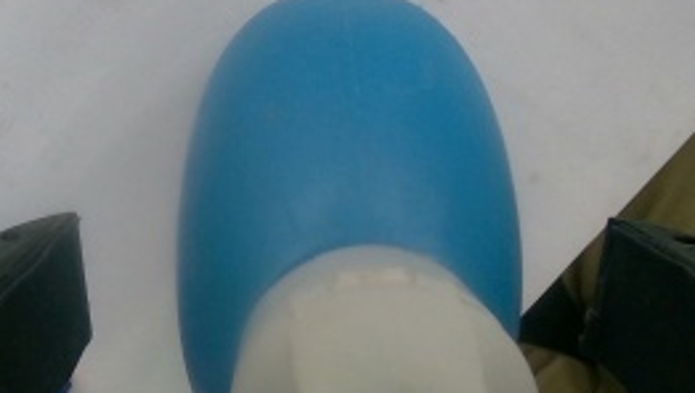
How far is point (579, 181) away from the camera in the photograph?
0.258m

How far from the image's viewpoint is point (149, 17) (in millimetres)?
220

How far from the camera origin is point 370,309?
58 millimetres

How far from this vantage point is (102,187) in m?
0.232

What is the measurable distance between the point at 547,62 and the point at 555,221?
0.068 m

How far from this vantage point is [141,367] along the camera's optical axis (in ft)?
0.827

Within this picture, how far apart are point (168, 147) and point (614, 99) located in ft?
0.609

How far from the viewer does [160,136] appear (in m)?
0.231

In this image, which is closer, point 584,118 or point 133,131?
point 133,131

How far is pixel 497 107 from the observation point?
0.246m

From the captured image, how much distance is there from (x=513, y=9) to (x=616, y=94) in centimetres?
5.7

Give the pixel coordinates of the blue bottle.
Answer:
(340, 160)

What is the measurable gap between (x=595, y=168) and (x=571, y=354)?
0.309 metres

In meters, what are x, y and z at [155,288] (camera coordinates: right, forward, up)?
(-0.085, 0.245, -0.040)

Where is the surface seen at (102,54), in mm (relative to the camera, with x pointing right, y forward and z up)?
(-99, 221, 57)

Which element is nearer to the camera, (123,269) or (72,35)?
(72,35)

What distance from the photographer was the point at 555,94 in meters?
0.248

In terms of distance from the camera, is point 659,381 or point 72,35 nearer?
point 659,381
